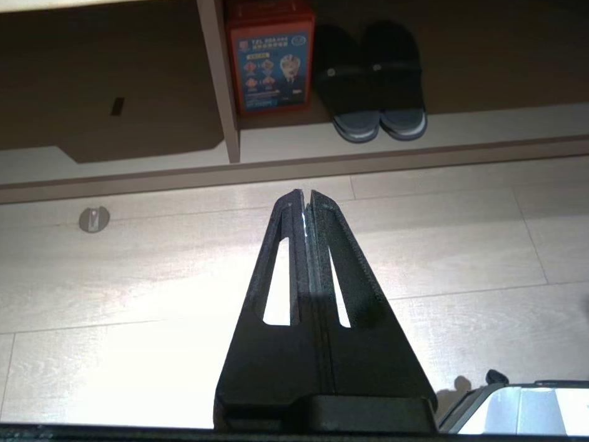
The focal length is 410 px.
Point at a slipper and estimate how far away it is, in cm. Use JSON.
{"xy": [341, 84], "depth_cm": 75.6}
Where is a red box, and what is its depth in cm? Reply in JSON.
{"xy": [269, 17], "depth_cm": 61.8}
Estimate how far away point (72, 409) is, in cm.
64.4
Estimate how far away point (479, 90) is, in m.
0.782
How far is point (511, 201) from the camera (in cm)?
77.3
